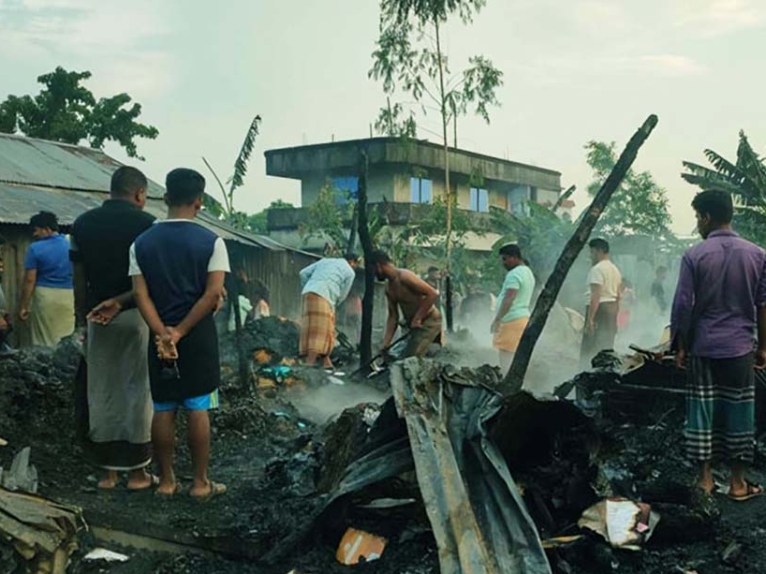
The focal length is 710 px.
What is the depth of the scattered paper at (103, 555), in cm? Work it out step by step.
Endpoints: (84, 554), (129, 558)
True size ≈ 22.2 cm
Apparent size = √((129 − 84)² + (558 − 554)²) = 45 px
Depth = focal length × true size / apparent size = 710 × 22.2 / 45 = 350.3 cm
